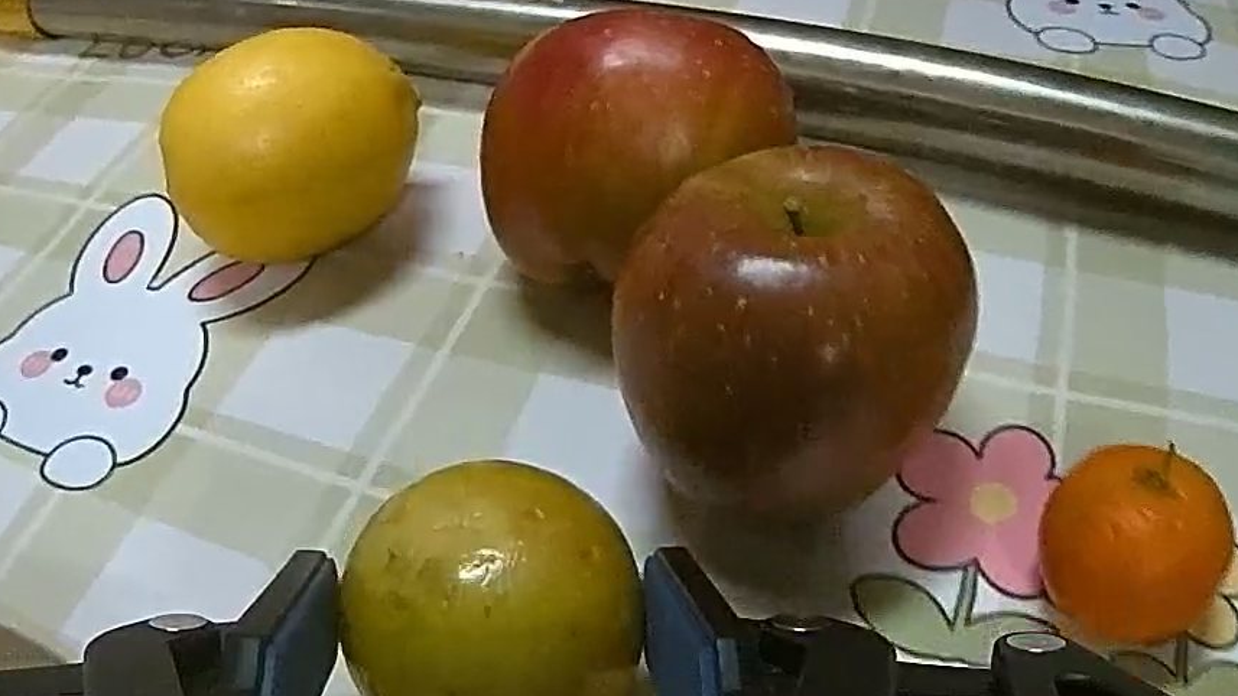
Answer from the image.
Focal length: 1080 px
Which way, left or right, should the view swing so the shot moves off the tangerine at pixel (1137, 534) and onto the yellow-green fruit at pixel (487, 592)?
left

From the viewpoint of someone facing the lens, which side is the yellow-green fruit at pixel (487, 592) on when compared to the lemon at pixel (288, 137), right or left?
left

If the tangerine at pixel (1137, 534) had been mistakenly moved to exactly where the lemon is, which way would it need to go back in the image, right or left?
right

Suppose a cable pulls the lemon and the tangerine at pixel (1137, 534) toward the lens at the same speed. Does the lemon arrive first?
no

